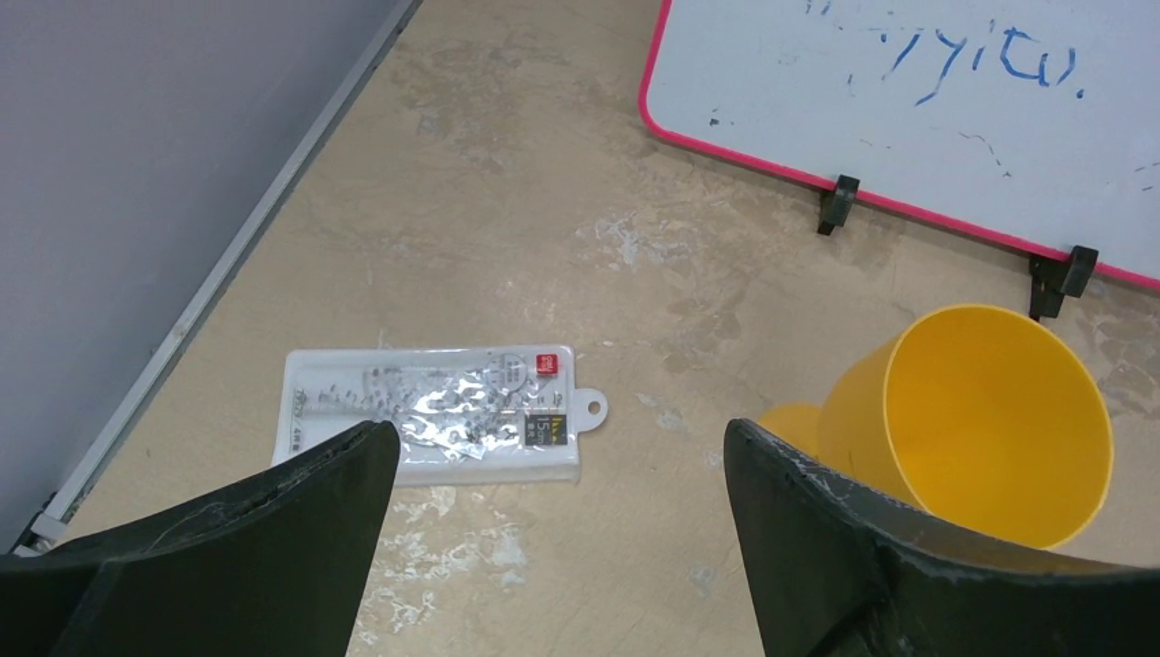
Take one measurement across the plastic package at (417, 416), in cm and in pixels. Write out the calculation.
Physical size ~ 19.2 cm
Edges: (280, 419), (607, 412)
Size in the image = sqrt((607 - 280)**2 + (419 - 412)**2) = 327 px
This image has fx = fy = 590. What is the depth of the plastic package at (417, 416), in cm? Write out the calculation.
Distance from the camera = focal length * physical size / size in the image = 590 * 19.2 / 327 = 34.6 cm
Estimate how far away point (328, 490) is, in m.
0.108
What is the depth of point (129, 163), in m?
0.314
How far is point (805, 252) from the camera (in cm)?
39.9
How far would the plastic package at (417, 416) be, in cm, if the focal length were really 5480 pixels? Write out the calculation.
Distance from the camera = focal length * physical size / size in the image = 5480 * 19.2 / 327 = 321.8 cm
